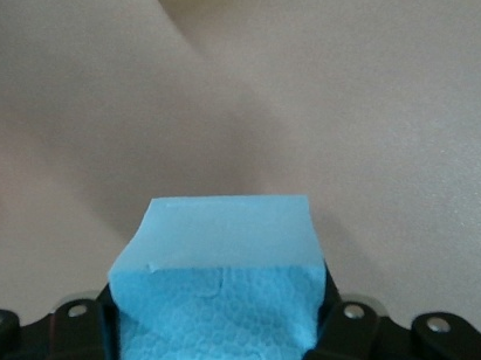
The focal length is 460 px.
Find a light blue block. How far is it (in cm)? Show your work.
Position in the image: (217, 282)
Edge pixels: (111, 292), (323, 292)
Span in the image = 323 - 111 = 212 px
True span ≈ 5.5 cm
Depth = focal length × true span / span in the image = 460 × 5.5 / 212 = 11.9 cm
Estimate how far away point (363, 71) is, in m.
0.209
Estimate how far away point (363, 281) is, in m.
0.223
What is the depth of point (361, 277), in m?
0.223
